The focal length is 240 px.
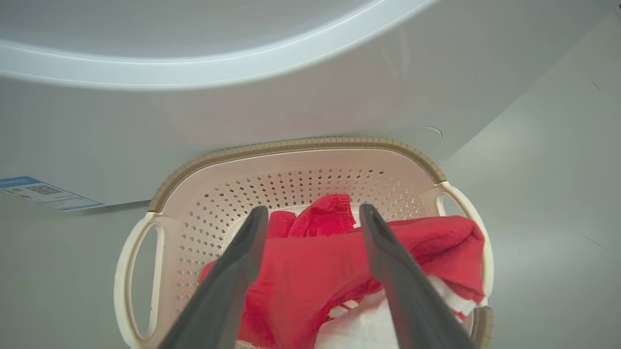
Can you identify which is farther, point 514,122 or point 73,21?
point 514,122

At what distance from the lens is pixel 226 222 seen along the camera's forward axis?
29.5 centimetres

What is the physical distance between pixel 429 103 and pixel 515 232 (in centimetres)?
27.0

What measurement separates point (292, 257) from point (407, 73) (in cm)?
17.3

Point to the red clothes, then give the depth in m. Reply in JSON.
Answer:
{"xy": [311, 271], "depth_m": 0.197}

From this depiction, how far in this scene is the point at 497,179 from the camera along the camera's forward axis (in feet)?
1.211

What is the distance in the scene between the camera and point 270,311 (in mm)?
203

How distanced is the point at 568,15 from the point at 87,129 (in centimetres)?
34.4

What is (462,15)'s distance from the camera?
0.437 ft

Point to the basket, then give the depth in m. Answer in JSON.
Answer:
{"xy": [300, 144], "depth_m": 0.234}

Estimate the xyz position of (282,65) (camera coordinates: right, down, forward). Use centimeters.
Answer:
(-1.8, -6.8, 15.7)

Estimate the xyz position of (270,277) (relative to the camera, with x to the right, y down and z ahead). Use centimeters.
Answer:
(-3.4, 9.5, 21.0)

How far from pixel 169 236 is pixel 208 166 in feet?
0.235

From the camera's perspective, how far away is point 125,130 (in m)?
0.187

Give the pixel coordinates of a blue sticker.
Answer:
(34, 192)

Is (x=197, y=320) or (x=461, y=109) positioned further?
(x=461, y=109)

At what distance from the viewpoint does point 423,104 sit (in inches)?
8.36

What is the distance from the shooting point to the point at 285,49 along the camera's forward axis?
155 mm

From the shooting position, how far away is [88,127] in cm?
17.8

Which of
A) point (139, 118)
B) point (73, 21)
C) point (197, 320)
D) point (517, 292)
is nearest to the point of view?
point (197, 320)
